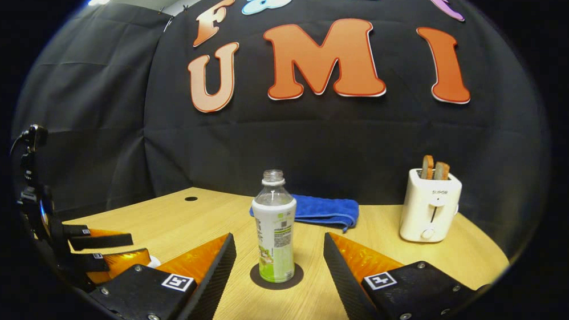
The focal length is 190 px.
How far into the scene is the dark coaster at x=277, y=286, counting from the camera? Report lengths in cm. Answer: 22 centimetres
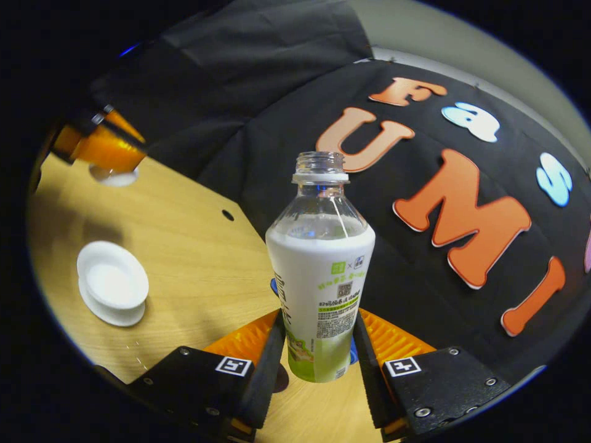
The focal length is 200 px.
How far into the scene is the spot at pixel x=408, y=358, counting from the camera? Report lengths in cm. Answer: 6 centimetres
